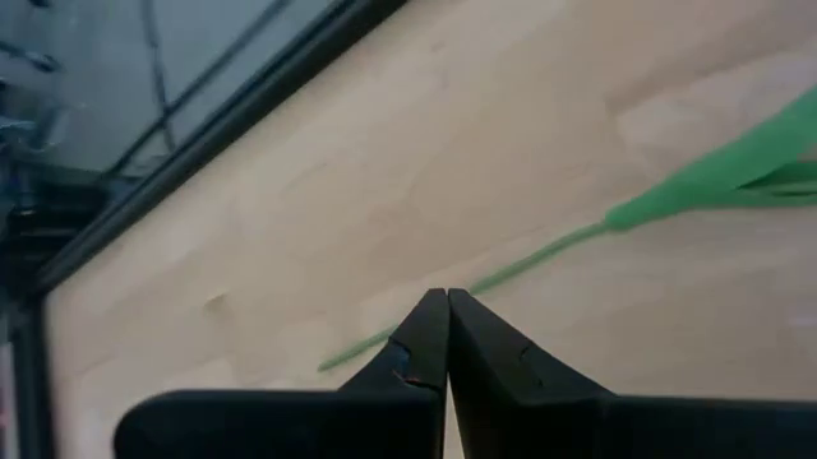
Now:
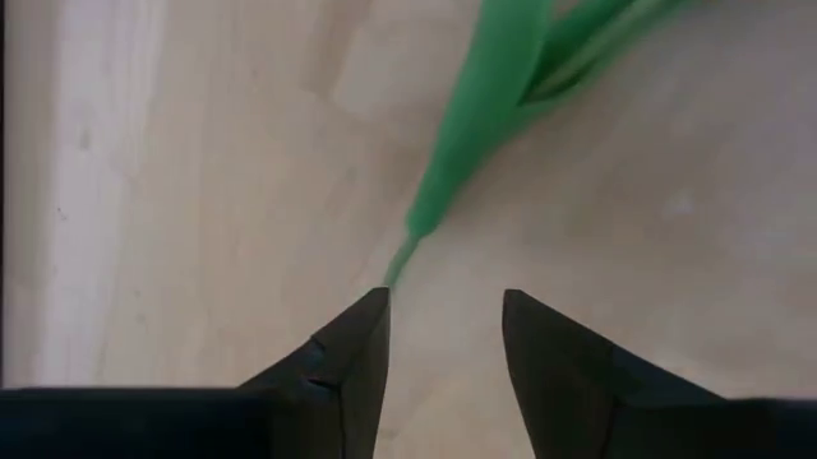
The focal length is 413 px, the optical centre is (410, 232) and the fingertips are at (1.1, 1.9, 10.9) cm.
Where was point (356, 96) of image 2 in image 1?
[634, 130]
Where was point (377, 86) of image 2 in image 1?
[652, 129]
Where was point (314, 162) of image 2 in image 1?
[571, 146]
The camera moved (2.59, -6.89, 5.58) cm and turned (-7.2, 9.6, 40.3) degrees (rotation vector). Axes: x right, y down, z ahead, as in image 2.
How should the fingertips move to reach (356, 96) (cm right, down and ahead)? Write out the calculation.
Match in image 1: (634, 130)
Lens distortion: small
With the camera's turn undone = (634, 130) rotated by (7.2, -9.6, -40.3) degrees = (433, -16)
Disparity in y = -16 - 96 = -112 px
Pixels from centre = -16 - 232 = -248 px
Depth = (focal length * move down - pixels from centre * move ahead) / disparity = (413 * (-6.89) - (-248) * 5.58) / (-112) = (-2845.57 - (-1383.84)) / (-112) = -1461.73 / (-112) = 13.1 cm
Right of the camera = (x - centre x) * depth / focal length = (356 - 410) * 13.1 / 413 = -1.7 cm
Down from the camera = (y - centre y) * depth / focal length = (96 - 232) * 13.1 / 413 = -4.3 cm
From the fingertips = (right, down, depth) - fingertips = (-1.7, -4.3, 13.1) - (1.1, 1.9, 10.9) = (-2.8, -6.2, 2.2) cm
Between the fingers? no
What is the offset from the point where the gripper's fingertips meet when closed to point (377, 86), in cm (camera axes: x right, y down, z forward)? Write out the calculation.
Match in image 1: (652, 129)
Lens distortion: small
With the camera's turn undone = (652, 129) rotated by (7.2, -9.6, -40.3) degrees = (446, -27)
Disparity in y = -27 - 86 = -113 px
Pixels from centre = -27 - 232 = -259 px
Depth = (focal length * move down - pixels from centre * move ahead) / disparity = (413 * (-6.89) - (-259) * 5.58) / (-113) = (-2845.57 - (-1445.22)) / (-113) = -1400.35 / (-113) = 12.4 cm
Right of the camera = (x - centre x) * depth / focal length = (377 - 410) * 12.4 / 413 = -1.0 cm
Down from the camera = (y - centre y) * depth / focal length = (86 - 232) * 12.4 / 413 = -4.4 cm
From the fingertips = (right, down, depth) - fingertips = (-1.0, -4.4, 12.4) - (1.1, 1.9, 10.9) = (-2.1, -6.3, 1.5) cm
Between the fingers? no
